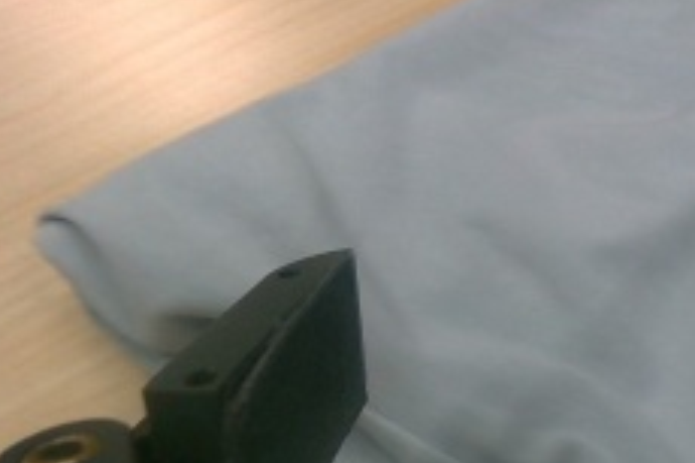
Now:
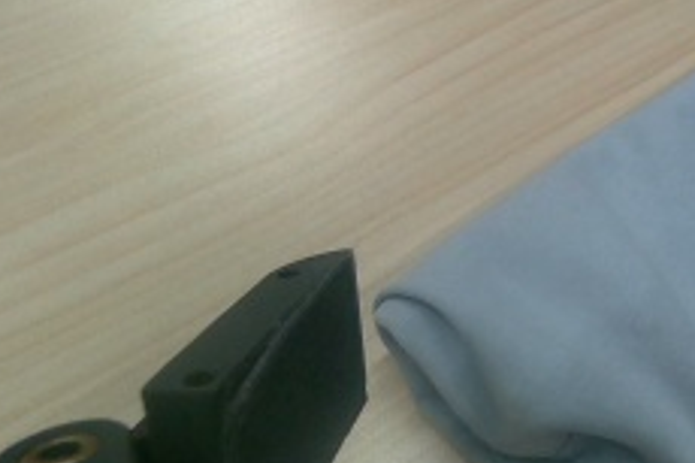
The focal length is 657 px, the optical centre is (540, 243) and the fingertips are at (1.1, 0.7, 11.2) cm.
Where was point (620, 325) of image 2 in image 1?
[258, 228]
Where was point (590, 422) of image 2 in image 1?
[195, 303]
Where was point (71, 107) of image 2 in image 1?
out of view
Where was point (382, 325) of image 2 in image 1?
[38, 246]
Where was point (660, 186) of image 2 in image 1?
[357, 119]
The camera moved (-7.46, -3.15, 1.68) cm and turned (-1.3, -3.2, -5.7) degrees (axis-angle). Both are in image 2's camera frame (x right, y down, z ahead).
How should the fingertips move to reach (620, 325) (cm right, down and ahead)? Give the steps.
Same point in image 1: (258, 228)
Lens distortion: small
With the camera's turn undone = (258, 228) rotated by (1.3, 3.2, 5.7) degrees = (304, 188)
Disparity in x = 304 − 620 = -316 px
Pixels from centre = 304 − 540 = -236 px
Depth = (focal length × move right − pixels from centre × move ahead) / disparity = (657 × (-7.46) − (-236) × 1.68) / (-316) = (-4901.22 − (-396.48)) / (-316) = -4504.74 / (-316) = 14.3 cm
Right of the camera = (x − centre x) × depth / focal length = (620 − 540) × 14.3 / 657 = 1.7 cm
Down from the camera = (y − centre y) × depth / focal length = (325 − 243) × 14.3 / 657 = 1.8 cm
Offset = (right, down, depth) − fingertips = (1.7, 1.8, 14.3) − (1.1, 0.7, 11.2) = (0.6, 1.1, 3.1) cm
Would closing now pinch that exact spot? no
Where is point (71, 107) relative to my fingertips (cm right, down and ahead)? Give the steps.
Same point in image 1: out of view, so can't triangulate
Depth ≈ 18.9 cm
Right of the camera ≈ -13.7 cm
Down from the camera ≈ -4.0 cm
Offset = (right, down, depth) − fingertips = (-13.7, -4.0, 18.9) − (1.1, 0.7, 11.2) = (-14.8, -4.7, 7.7) cm
Would closing now pinch that exact spot? no
